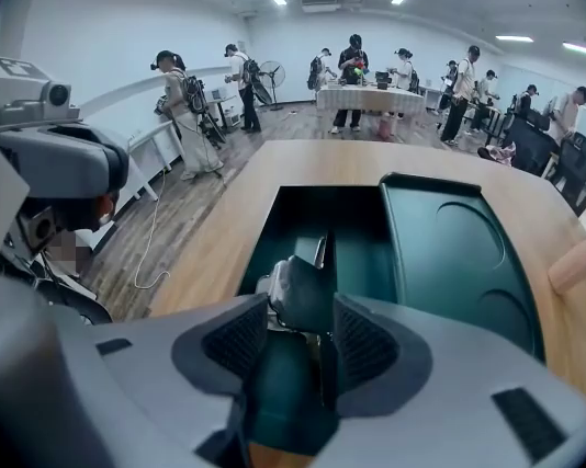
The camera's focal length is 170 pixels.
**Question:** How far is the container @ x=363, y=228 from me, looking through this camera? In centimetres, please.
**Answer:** 21.3 centimetres.

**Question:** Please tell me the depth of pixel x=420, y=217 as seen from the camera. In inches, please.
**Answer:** 5.5 inches.

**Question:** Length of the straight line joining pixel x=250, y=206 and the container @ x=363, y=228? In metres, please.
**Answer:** 0.182 metres.

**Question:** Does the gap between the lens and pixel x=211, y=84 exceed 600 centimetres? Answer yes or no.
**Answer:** No.

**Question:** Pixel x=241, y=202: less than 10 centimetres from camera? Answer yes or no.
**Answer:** No.

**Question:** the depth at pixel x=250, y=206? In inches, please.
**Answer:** 10.8 inches.

